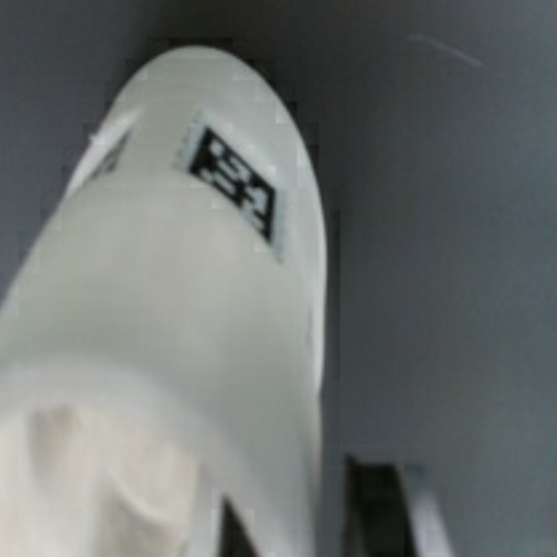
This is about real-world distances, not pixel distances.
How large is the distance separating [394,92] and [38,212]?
0.129 m

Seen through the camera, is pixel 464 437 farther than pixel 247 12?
Yes

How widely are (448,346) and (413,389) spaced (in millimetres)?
16

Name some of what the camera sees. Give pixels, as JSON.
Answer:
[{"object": "shade", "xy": [191, 269]}]

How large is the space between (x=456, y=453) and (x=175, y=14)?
144 millimetres

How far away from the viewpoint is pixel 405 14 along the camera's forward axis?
14.2 centimetres

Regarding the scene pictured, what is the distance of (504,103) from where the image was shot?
0.484 ft

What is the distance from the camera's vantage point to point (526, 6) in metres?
0.141

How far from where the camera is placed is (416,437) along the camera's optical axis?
0.173 metres

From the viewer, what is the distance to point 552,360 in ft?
0.546

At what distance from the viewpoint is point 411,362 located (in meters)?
0.166

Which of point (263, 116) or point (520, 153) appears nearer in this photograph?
point (263, 116)

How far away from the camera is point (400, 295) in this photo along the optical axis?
161 millimetres

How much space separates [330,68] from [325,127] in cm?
1.1

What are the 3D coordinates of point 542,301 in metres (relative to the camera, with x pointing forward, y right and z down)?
(0.162, 0.101, 0.005)

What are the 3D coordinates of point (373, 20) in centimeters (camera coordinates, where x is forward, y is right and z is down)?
(14.2, 3.2, -4.9)

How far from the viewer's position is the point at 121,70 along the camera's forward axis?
14.4 cm

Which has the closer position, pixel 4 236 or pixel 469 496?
pixel 4 236
